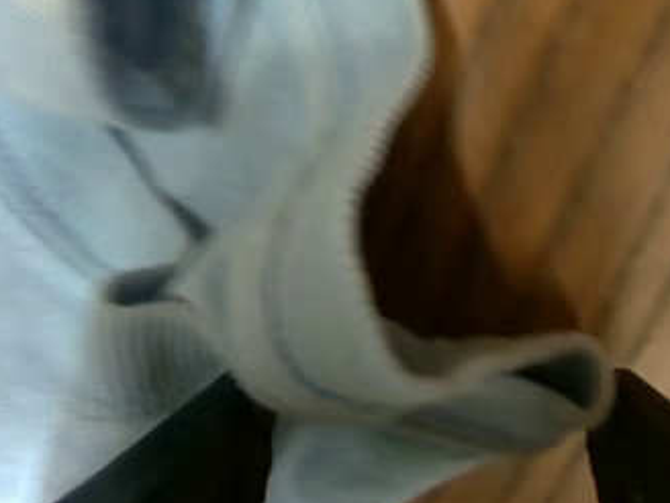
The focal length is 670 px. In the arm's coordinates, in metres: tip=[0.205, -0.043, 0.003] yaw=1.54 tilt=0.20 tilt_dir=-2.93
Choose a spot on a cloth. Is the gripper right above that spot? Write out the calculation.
Cloth: pixel (105, 29)
Going straight down, the gripper lands at: (427, 402)
Gap right in the image ≈ -0.041 m
Gap up in the image ≈ 0.053 m
Image right, in the arm's axes = (cos(yaw), sin(yaw)) = (cos(1.54), sin(1.54)) = (0.031, 1.000)
Image up, in the arm's axes = (-sin(yaw), cos(yaw)) = (-1.000, 0.031)
Move = gap right × image right + gap up × image up = -0.041 × (0.031, 1.000) + 0.053 × (-1.000, 0.031) = (-0.054, -0.039) m
Goal = tip + move = (0.205, -0.043) + (-0.054, -0.039) = (0.151, -0.082) m
Length of the move = √((-0.054)² + (-0.039)²) = 0.067 m
Lined up (within 0.02 m)? 0.067 ≥ 0.02, so no
